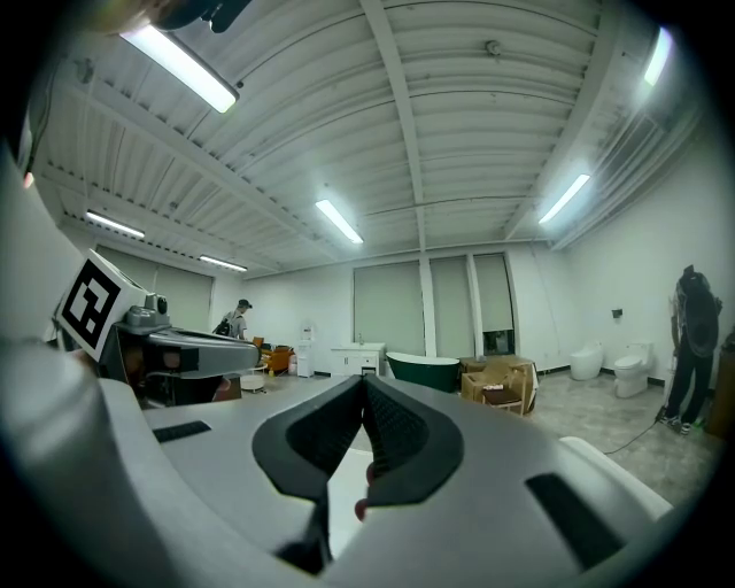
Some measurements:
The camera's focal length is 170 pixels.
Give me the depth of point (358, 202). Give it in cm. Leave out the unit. 239.7
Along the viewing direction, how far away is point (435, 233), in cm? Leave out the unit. 330.8
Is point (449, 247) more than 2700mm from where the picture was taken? yep
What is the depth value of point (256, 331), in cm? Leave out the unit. 475.2
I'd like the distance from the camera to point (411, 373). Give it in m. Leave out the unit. 2.707
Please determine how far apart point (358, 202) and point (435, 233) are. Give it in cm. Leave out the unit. 176.3
